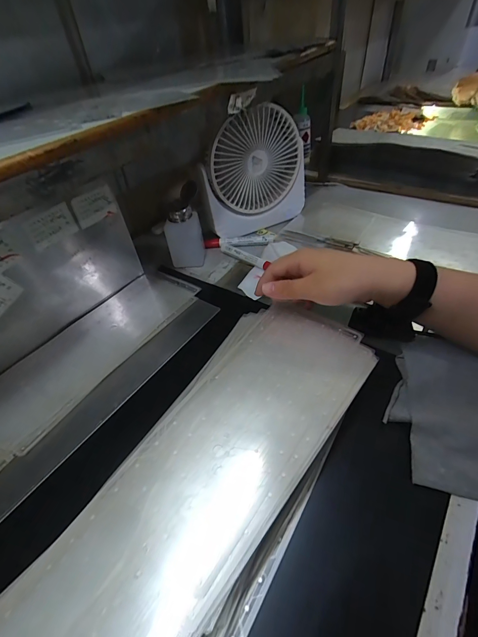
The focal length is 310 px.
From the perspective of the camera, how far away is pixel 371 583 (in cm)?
22.6

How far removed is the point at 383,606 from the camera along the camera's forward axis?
0.217m

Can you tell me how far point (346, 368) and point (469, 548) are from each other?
0.164 metres

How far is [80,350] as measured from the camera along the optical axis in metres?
0.409

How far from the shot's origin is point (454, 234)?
522 millimetres

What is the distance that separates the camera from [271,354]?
1.105 feet

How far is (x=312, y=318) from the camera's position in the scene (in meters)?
0.380

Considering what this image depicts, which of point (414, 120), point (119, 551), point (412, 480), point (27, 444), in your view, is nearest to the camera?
point (119, 551)

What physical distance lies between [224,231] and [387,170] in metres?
0.419

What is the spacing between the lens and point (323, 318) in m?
0.379

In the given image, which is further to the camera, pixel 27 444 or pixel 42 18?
pixel 42 18

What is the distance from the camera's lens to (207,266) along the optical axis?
1.785 ft

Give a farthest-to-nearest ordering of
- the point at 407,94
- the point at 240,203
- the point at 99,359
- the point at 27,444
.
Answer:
the point at 407,94, the point at 240,203, the point at 99,359, the point at 27,444

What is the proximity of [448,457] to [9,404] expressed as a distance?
467 mm

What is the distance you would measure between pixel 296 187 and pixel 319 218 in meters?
0.074

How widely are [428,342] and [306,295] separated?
0.167 metres

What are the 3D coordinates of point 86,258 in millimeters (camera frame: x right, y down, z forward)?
(-216, -85, 436)

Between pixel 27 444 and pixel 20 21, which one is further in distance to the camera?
pixel 20 21

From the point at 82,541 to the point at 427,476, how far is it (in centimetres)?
28.7

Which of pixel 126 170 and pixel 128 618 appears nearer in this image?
pixel 128 618

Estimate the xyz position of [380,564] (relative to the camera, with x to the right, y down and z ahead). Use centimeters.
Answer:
(10.7, 18.6, 23.3)

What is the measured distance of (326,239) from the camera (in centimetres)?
55.4

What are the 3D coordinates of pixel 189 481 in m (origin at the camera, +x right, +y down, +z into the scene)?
(-0.040, 0.133, 0.251)
